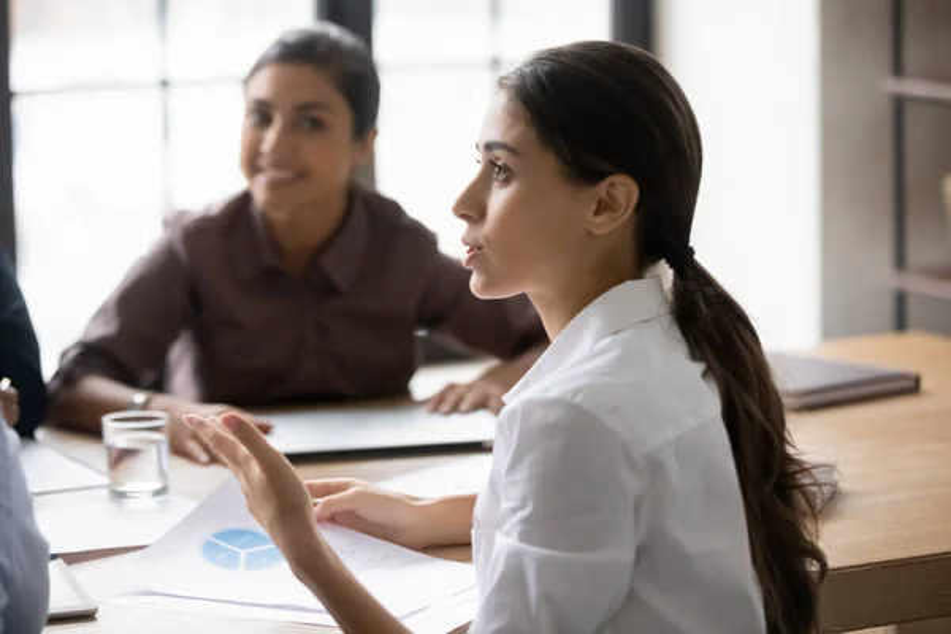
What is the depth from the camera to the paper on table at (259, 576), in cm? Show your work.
Edge pixels: (151, 544), (475, 585)
Real size across the line of sight ≈ 35.1 cm
Apparent size = √((475 - 151)² + (585 - 544)²) = 327 px
Focal length ≈ 2720 px
Depth = focal length × real size / apparent size = 2720 × 35.1 / 327 = 292.0 cm
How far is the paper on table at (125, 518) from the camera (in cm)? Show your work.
Edge pixels: (37, 520), (196, 505)
Real size across the line of sight ≈ 18.4 cm
Apparent size = √((196 - 37)² + (520 - 505)²) = 160 px
Depth = focal length × real size / apparent size = 2720 × 18.4 / 160 = 312.8 cm
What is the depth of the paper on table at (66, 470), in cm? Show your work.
Edge pixels: (28, 488), (106, 478)
Real size across the line of sight ≈ 9.7 cm
Apparent size = √((106 - 28)² + (488 - 478)²) = 79 px
Depth = focal length × real size / apparent size = 2720 × 9.7 / 79 = 334.0 cm
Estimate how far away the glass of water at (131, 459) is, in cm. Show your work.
Edge pixels: (135, 410), (135, 497)
Real size across the line of sight ≈ 10.4 cm
Apparent size = 497 - 410 = 87 px
Depth = focal length × real size / apparent size = 2720 × 10.4 / 87 = 325.1 cm
